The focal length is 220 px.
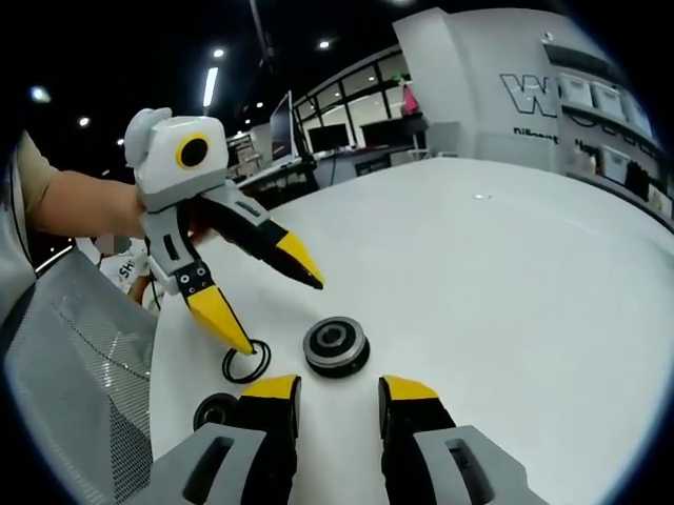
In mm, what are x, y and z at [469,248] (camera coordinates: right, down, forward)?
(148, -20, 224)

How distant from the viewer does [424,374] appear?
0.122 meters

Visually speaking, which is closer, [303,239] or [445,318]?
[445,318]

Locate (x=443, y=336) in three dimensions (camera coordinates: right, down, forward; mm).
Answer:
(75, 51, 142)

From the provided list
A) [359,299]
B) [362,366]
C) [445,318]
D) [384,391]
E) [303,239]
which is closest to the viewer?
[384,391]

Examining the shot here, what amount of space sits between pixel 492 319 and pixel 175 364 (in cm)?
29.4

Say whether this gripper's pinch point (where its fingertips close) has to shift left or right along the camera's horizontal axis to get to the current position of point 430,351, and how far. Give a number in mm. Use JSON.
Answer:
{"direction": "right", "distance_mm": 57}

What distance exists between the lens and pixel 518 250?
0.196 meters

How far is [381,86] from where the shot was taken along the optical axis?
2.541m

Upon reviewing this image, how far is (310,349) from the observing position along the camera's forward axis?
0.452 ft

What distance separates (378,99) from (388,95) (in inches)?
8.00

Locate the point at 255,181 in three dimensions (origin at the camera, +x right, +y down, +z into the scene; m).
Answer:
(-0.257, -0.257, 0.606)

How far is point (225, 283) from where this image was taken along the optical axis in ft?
0.927

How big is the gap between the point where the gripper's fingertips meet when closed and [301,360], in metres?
0.044

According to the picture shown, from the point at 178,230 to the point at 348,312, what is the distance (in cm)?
15.0

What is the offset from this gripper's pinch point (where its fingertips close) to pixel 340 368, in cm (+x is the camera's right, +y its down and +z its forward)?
(-0.4, 0.2, 0.2)

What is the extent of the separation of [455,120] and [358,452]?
2.404 meters

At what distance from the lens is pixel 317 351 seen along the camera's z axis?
0.442 feet

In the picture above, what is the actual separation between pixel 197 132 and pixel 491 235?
32.6 centimetres

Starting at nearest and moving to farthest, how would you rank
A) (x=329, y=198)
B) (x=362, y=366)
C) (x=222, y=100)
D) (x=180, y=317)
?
(x=362, y=366) → (x=180, y=317) → (x=329, y=198) → (x=222, y=100)

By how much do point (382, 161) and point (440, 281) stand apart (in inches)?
81.40

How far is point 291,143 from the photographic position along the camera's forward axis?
1.995 ft

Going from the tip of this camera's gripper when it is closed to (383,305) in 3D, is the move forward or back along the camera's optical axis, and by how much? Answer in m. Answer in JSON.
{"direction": "forward", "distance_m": 0.059}

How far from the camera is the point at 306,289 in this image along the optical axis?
0.228 m

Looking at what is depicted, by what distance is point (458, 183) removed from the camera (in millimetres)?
452

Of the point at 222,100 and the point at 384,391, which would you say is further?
the point at 222,100
